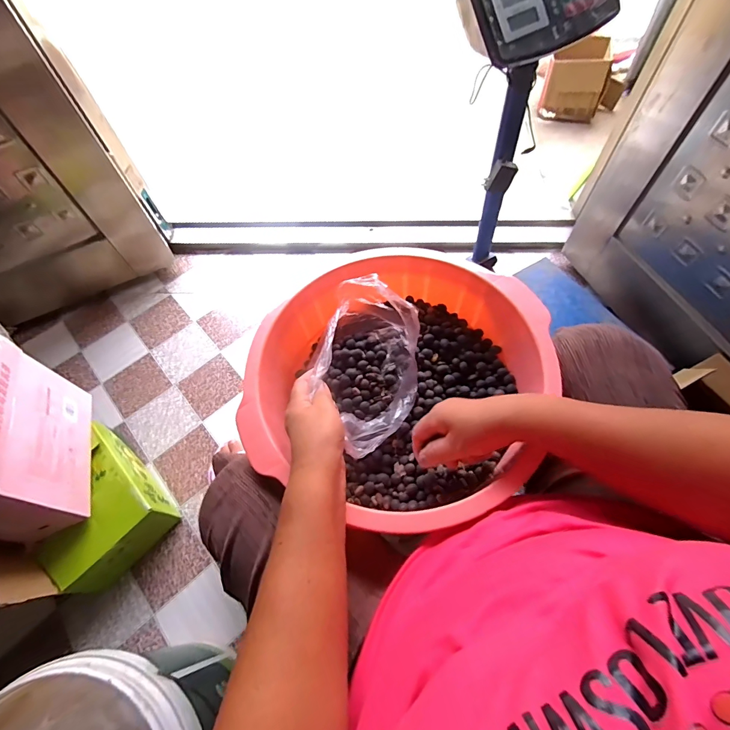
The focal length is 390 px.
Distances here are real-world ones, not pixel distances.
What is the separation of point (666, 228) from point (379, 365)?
68.9cm

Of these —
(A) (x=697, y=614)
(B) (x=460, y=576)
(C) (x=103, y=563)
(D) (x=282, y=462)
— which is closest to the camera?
(A) (x=697, y=614)

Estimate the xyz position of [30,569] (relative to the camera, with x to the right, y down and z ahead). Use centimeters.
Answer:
(-56.7, 34.6, 65.7)

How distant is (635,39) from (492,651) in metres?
2.71

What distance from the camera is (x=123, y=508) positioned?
713 millimetres

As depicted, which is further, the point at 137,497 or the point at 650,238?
the point at 650,238

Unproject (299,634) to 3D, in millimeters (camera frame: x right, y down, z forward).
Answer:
(-46, 187, 269)

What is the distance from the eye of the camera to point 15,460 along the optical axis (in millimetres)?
595

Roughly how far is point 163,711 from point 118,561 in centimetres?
38.8

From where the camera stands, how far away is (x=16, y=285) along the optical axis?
1018mm

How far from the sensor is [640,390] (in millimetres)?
411

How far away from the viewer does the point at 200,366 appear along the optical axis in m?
1.01

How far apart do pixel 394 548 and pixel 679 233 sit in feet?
2.64

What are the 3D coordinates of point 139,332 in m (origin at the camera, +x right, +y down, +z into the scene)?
(-0.618, -0.090, 1.063)

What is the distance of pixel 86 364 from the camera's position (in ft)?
3.35

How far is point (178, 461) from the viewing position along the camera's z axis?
0.89 m

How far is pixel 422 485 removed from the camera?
1.565 feet

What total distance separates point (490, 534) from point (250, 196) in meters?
1.20

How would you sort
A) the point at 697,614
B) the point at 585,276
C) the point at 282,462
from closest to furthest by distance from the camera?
the point at 697,614, the point at 282,462, the point at 585,276

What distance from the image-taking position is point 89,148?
83.6cm

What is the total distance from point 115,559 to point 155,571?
3.84 inches

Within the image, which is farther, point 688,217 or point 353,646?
point 688,217
